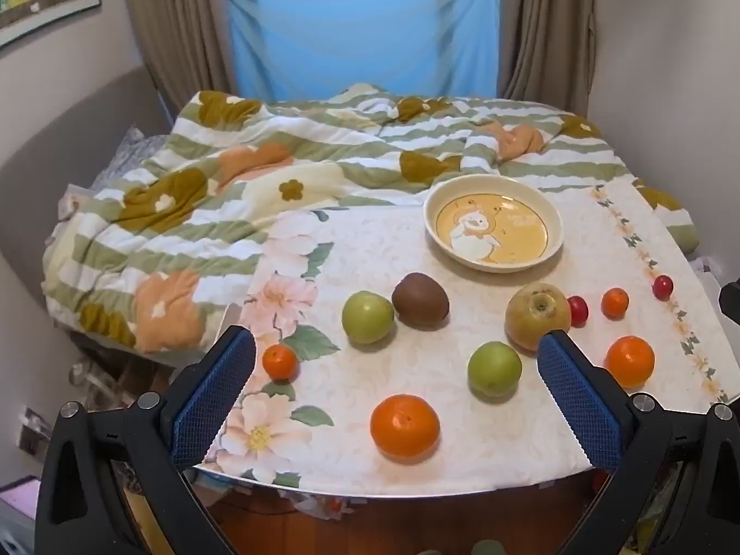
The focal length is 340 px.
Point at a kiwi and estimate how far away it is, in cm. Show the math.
Pixel: (419, 300)
Opposite edges: (400, 282), (441, 323)
Span in pixels = √((441 - 400)² + (323 - 282)²) = 58 px
True span ≈ 6.3 cm
Distance = focal length · true span / span in pixels = 340 · 6.3 / 58 = 36.9 cm
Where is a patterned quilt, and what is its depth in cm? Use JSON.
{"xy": [145, 270], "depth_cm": 68.0}
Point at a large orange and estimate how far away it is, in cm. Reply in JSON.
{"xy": [404, 424], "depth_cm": 23.6}
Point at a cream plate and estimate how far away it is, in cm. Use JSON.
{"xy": [495, 224], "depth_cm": 47.7}
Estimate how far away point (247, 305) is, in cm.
38.1
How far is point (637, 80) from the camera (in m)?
0.94
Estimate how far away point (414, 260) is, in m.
0.44
